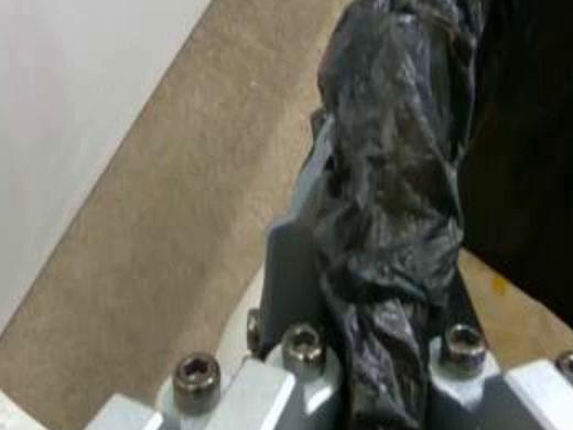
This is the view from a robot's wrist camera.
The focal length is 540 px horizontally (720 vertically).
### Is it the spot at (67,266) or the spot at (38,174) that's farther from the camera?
The spot at (67,266) sits farther back.

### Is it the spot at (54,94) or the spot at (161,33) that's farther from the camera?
The spot at (161,33) sits farther back.

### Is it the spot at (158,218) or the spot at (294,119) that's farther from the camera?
The spot at (294,119) sits farther back.

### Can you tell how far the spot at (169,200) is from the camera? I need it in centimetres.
Roughly 60.1 centimeters from the viewpoint.

